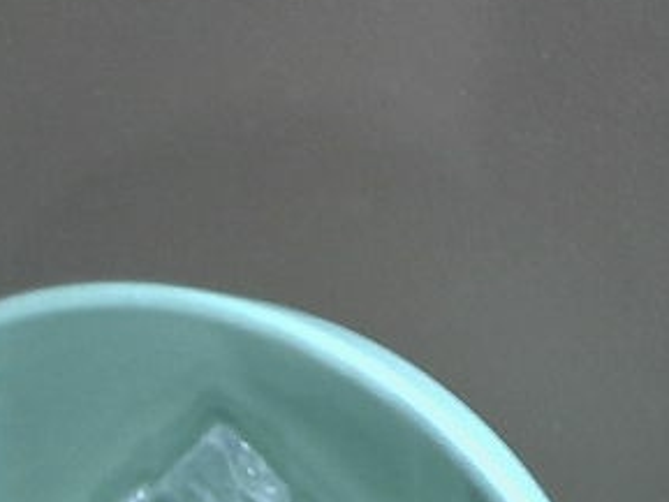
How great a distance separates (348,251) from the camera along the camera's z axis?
0.19 metres

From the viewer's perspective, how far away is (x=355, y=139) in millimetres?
191

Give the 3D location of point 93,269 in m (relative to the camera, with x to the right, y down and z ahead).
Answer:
(-0.045, 0.003, 0.213)

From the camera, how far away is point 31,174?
8.52 inches

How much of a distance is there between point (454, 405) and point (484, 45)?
62mm

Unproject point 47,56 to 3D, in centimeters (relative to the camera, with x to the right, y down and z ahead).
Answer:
(-5.5, -3.8, 21.3)

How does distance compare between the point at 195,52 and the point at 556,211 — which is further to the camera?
the point at 195,52

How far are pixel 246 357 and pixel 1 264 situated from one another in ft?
0.20

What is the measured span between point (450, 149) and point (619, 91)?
0.102ft

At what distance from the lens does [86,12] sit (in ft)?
0.69

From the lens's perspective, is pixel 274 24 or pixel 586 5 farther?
pixel 274 24

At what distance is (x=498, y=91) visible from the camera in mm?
181

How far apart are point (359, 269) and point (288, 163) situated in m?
0.02

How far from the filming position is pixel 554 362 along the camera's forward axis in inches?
7.16

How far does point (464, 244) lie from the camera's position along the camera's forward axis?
0.19m

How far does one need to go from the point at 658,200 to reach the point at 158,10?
0.10m

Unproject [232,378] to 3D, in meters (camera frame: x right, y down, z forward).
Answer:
(-0.017, 0.021, 0.188)

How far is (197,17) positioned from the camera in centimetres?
20.0

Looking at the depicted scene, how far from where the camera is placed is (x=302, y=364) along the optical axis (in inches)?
7.29

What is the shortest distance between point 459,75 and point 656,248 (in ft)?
0.15
